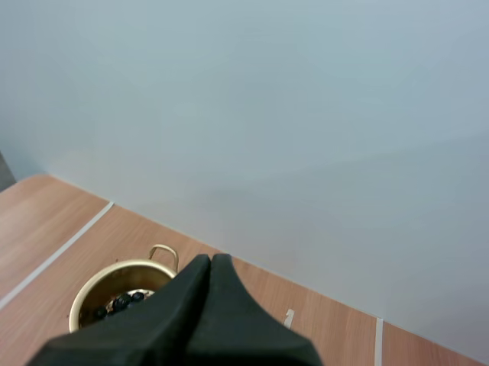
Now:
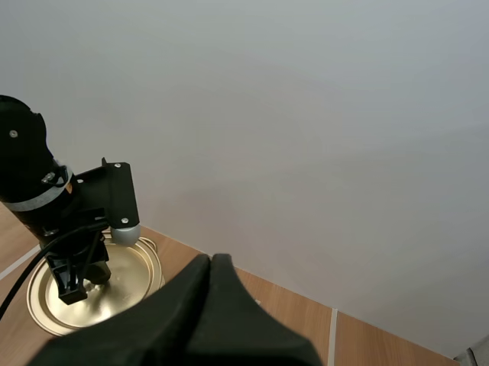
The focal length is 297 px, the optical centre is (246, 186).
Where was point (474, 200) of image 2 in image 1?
out of view
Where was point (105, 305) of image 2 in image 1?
hidden
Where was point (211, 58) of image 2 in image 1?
[226, 37]
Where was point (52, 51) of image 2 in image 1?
[48, 42]
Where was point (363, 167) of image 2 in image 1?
[422, 164]
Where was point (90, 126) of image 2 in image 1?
[99, 125]
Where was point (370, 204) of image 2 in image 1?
[429, 208]
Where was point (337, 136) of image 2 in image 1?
[389, 127]
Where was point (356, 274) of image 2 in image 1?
[407, 284]
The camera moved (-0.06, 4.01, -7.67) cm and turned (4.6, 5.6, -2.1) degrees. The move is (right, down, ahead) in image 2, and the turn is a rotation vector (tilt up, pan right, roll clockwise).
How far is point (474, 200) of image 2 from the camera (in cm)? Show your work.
Match in image 1: out of view, so can't triangulate
Estimated depth ≈ 42.7 cm
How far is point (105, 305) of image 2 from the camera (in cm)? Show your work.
Match in image 1: hidden, so can't triangulate
Estimated depth ≈ 41.2 cm
